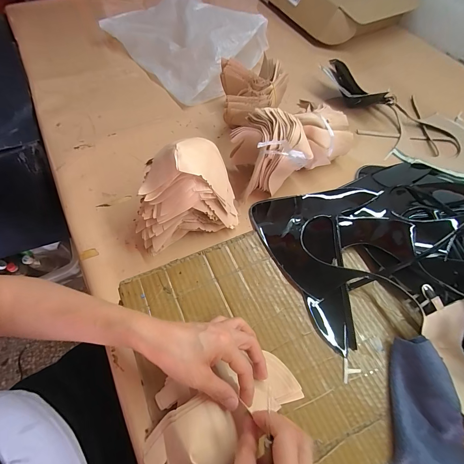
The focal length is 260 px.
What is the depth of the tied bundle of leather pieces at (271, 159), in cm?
44.9
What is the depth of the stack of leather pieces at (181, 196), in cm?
38.9
